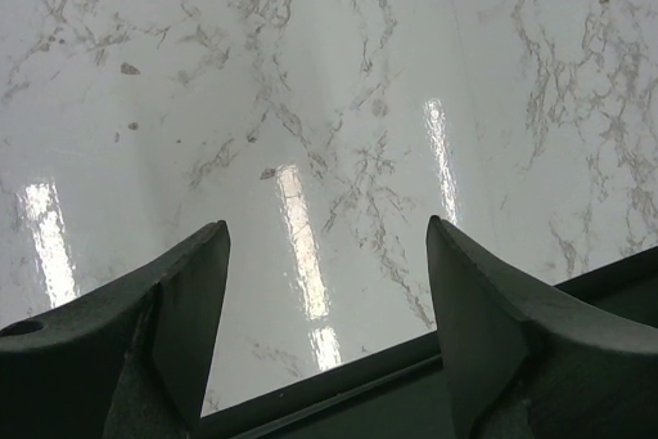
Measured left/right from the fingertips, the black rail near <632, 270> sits 27.4 cm right.
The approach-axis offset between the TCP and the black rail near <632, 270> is 13.6 cm.
